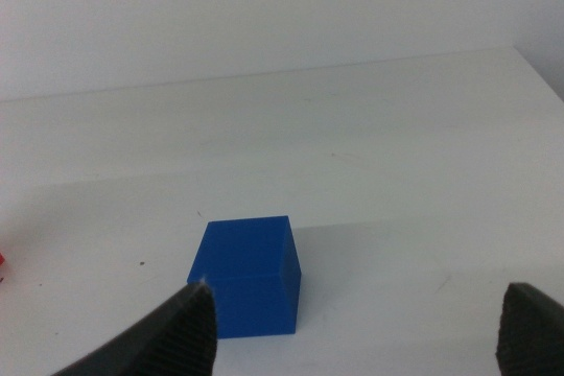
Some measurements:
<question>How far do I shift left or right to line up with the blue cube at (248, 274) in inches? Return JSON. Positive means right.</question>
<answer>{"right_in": -2.0}</answer>
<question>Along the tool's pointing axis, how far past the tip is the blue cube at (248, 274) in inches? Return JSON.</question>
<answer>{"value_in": 4.7}</answer>
